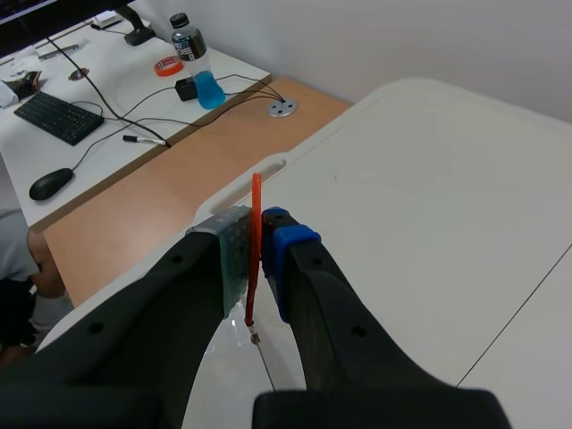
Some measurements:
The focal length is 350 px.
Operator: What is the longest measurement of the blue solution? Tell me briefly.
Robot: Along its longest axis, the blue solution measures 0.088 metres.
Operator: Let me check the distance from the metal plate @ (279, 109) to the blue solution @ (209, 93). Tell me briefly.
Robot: The straight-line distance between the metal plate @ (279, 109) and the blue solution @ (209, 93) is 0.188 metres.
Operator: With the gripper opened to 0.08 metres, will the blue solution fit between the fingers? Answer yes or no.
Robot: yes
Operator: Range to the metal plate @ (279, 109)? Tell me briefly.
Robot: From the viewpoint of this photo, the metal plate @ (279, 109) is 0.850 metres away.
